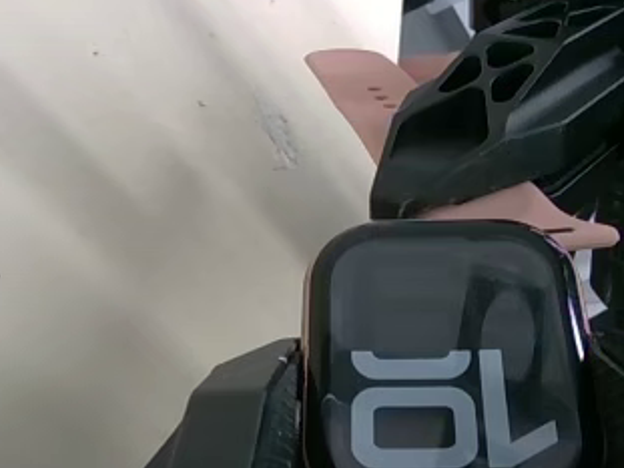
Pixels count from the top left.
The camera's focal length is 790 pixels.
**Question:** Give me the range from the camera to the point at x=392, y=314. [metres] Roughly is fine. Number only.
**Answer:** 0.10

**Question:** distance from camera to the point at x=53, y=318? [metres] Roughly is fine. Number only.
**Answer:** 0.14

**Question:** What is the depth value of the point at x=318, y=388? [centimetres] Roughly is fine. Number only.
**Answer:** 9

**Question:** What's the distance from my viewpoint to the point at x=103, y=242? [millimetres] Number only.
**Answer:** 157

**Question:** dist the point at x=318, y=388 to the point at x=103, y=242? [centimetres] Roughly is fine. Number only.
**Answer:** 8

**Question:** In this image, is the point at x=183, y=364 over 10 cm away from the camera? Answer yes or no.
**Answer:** Yes

